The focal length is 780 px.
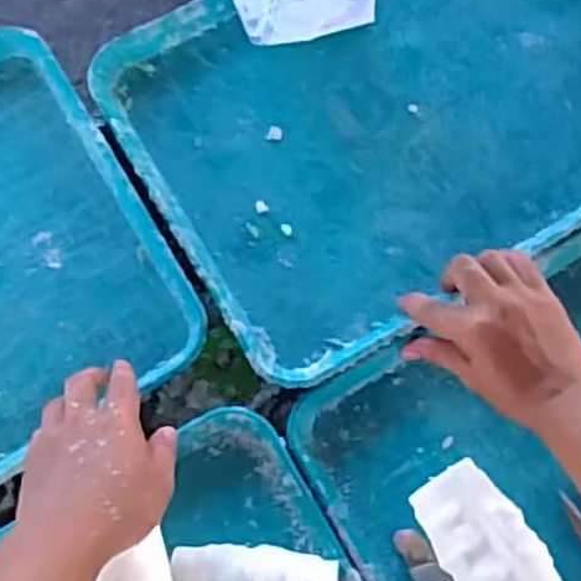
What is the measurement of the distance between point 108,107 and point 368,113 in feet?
0.721

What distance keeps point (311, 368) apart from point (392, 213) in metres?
0.149

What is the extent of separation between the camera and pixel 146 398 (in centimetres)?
62.5

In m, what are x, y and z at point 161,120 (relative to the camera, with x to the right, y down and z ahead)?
(-0.108, -0.143, 0.694)

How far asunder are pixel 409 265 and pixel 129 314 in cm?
23.0

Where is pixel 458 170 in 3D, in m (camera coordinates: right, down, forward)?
(0.143, -0.101, 0.664)

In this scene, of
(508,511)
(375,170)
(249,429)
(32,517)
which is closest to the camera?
(32,517)

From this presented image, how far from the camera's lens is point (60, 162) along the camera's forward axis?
68.5 cm

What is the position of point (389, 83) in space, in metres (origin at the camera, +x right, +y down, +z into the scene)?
(0.087, -0.180, 0.696)

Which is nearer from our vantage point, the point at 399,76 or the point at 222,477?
the point at 222,477

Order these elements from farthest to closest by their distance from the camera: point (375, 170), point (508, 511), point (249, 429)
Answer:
point (375, 170) > point (249, 429) > point (508, 511)

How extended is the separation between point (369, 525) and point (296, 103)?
0.362 metres

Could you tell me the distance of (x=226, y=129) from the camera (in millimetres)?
689

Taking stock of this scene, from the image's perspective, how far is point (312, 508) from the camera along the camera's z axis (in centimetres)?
57.8

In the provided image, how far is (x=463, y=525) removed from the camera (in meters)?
0.529

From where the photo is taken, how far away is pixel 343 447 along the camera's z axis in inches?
23.78

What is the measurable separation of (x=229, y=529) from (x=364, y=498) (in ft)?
0.344

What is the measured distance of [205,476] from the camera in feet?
1.970

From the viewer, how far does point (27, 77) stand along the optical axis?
0.710 meters

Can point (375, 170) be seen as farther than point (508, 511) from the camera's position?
Yes

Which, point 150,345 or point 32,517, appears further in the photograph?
point 150,345

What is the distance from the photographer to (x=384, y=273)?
640 millimetres

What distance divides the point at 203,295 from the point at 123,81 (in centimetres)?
20.6
